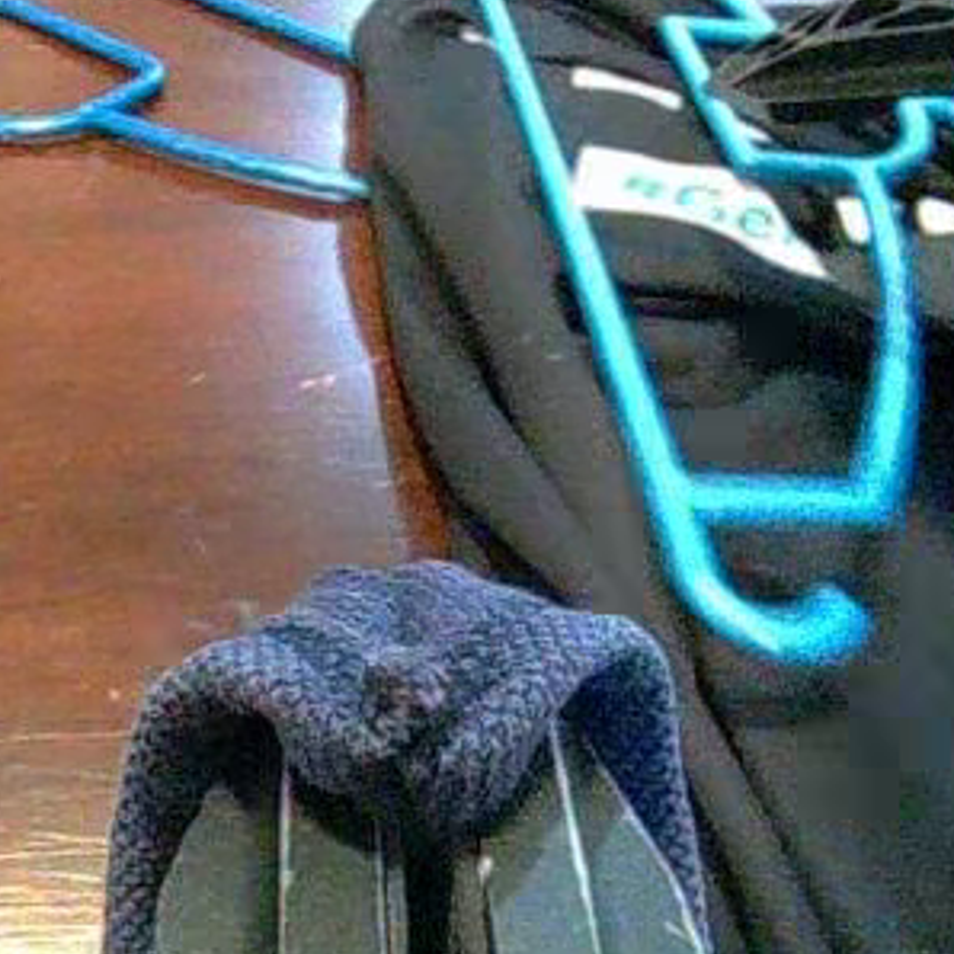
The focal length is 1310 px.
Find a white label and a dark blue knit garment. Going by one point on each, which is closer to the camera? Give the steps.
White label: pixel (616, 180), depth: about 30.9 cm
Dark blue knit garment: pixel (408, 686), depth: about 8.0 cm
Comparison: 8.0 < 30.9
Closer to the camera: dark blue knit garment
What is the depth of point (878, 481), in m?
0.250
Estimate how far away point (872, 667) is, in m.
0.225
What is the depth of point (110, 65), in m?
0.387
